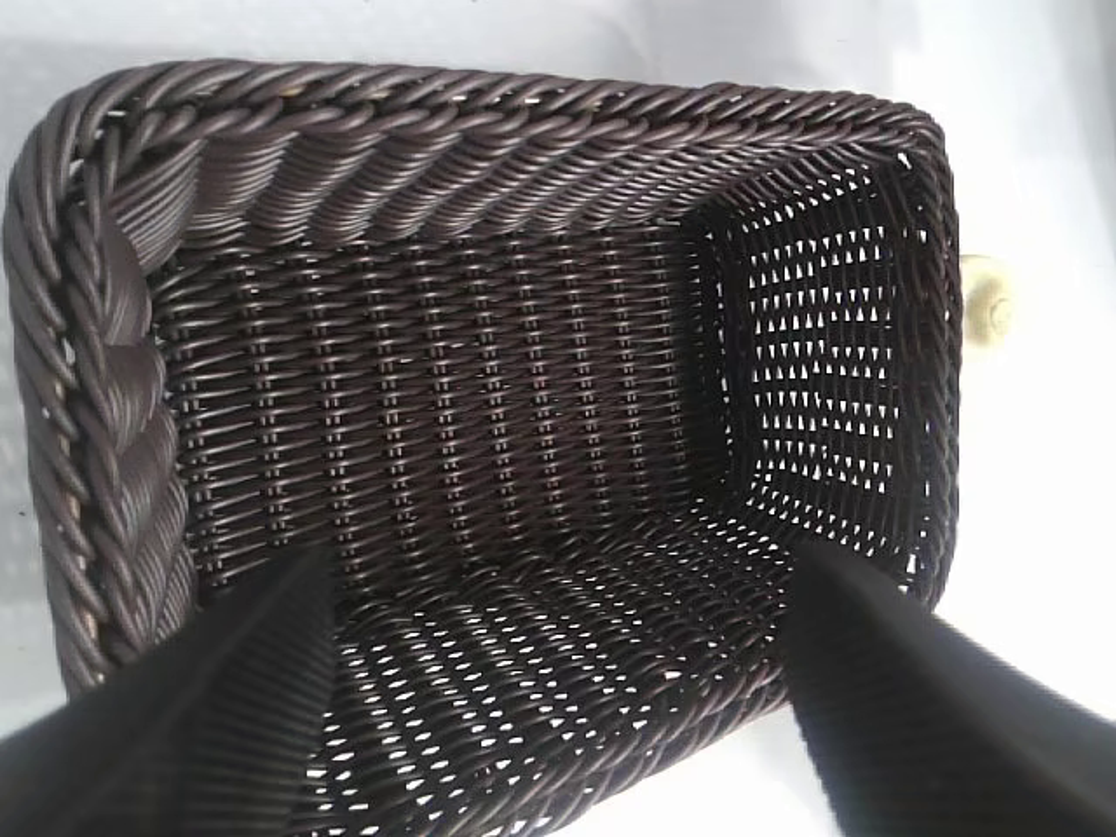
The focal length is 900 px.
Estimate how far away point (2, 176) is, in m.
0.234
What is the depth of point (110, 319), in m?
0.168
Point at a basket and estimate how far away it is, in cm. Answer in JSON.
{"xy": [105, 367], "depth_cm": 16.1}
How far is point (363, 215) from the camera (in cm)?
25.2
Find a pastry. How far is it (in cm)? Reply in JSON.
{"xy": [987, 300], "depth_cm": 46.1}
